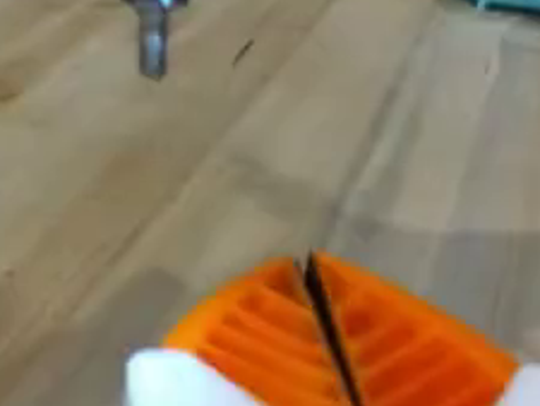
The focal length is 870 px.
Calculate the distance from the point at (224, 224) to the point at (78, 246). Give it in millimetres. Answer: It's about 86 mm.
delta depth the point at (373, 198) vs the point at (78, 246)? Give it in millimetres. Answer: 97 mm farther.
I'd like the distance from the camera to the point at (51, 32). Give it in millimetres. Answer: 660 mm.
